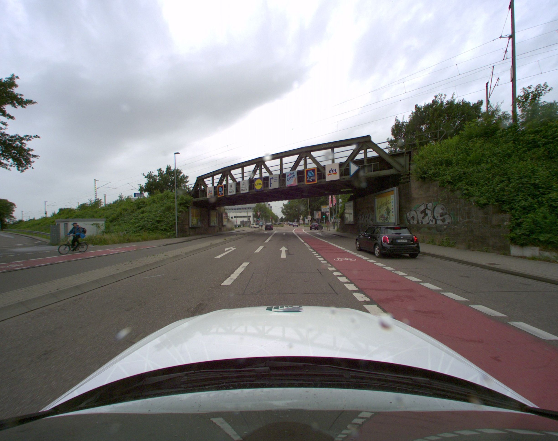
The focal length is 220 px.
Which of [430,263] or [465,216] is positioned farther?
[465,216]

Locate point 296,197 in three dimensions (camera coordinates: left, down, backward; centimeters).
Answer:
(-244, -321, -3141)

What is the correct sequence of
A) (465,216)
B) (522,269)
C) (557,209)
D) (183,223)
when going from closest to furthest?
(522,269)
(557,209)
(465,216)
(183,223)

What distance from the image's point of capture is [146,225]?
85.2 feet

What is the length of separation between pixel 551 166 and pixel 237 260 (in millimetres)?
14031

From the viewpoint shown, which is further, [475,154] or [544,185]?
[475,154]

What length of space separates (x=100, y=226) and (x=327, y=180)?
25178 millimetres

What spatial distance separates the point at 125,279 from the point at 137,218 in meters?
26.2

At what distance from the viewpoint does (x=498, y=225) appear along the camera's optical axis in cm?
889

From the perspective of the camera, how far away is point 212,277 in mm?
6312

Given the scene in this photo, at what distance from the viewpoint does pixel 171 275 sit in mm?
6623

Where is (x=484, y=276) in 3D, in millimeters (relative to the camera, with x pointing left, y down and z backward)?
(-5658, 1517, -6048)

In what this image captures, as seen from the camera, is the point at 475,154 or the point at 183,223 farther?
the point at 183,223

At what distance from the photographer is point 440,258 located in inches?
362

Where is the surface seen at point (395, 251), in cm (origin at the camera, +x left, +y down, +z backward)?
(-452, 117, -857)

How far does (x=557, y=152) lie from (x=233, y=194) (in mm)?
25140

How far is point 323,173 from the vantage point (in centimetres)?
2058

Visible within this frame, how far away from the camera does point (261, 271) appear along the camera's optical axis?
722 cm

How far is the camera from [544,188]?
846cm

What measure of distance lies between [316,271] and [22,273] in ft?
35.9

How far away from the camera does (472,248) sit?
397 inches

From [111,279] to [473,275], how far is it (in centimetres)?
993

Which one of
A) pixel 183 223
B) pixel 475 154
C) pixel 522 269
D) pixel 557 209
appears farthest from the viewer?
pixel 183 223
